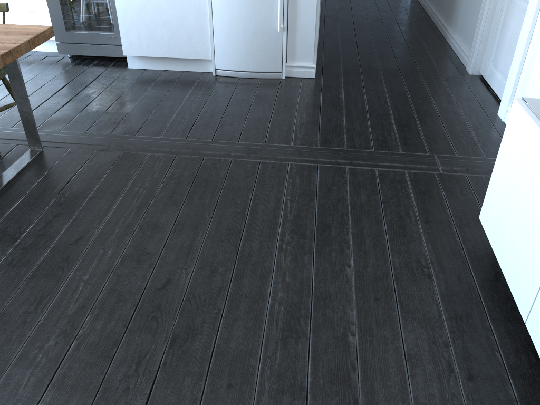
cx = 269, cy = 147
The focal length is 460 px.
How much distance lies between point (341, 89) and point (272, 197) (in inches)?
62.1

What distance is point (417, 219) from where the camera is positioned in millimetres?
2350

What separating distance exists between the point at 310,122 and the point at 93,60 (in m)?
2.29

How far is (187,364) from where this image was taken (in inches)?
64.6

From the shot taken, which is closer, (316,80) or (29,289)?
(29,289)

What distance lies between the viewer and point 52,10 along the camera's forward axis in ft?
13.4

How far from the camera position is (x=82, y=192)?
2.52m

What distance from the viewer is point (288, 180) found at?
2.64 meters

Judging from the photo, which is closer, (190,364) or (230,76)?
(190,364)

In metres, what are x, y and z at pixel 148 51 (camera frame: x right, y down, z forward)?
(-1.04, -0.82, 3.98)

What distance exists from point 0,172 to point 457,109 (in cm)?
309

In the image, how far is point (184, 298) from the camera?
1.90 m

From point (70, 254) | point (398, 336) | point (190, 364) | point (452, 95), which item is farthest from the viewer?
point (452, 95)

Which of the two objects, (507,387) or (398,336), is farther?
(398,336)

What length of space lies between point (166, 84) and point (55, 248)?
1965mm

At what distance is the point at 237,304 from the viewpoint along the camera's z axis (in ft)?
6.14

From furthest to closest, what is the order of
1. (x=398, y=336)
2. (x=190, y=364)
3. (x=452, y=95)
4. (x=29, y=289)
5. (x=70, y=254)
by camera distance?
(x=452, y=95) > (x=70, y=254) > (x=29, y=289) > (x=398, y=336) > (x=190, y=364)

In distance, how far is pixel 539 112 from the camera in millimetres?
5625

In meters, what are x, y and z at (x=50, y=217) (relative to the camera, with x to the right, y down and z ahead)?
(-1.11, 0.35, 2.35)

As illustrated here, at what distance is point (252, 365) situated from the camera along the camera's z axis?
1.64 meters

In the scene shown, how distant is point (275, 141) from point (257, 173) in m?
0.39

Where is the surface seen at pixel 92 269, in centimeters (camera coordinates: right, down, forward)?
(-78, 53, 203)

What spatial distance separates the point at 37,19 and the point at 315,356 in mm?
4003
